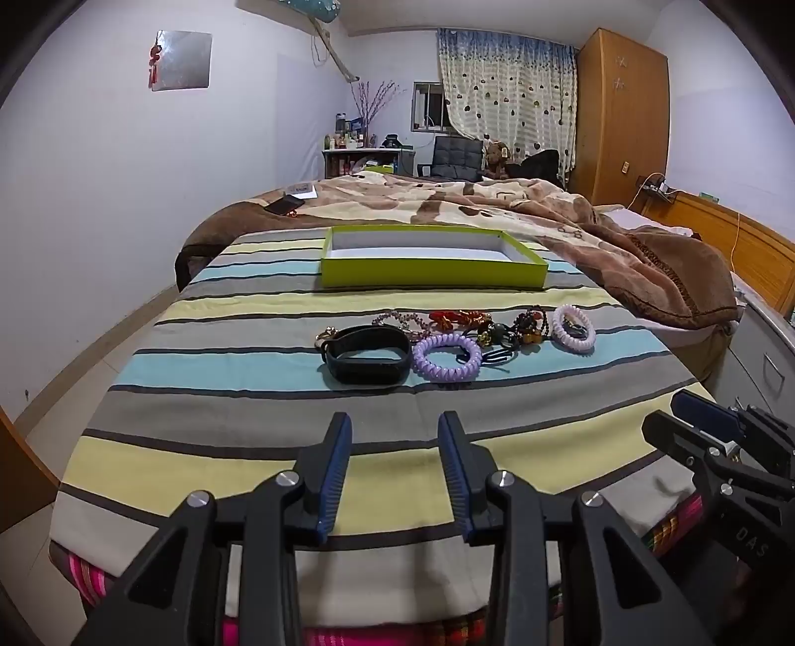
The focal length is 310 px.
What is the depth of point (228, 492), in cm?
13.1
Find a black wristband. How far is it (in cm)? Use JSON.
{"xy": [365, 371], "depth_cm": 20.7}
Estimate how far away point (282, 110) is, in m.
1.641
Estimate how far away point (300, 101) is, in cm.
177.5
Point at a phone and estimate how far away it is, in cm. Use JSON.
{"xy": [288, 202], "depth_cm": 93.4}
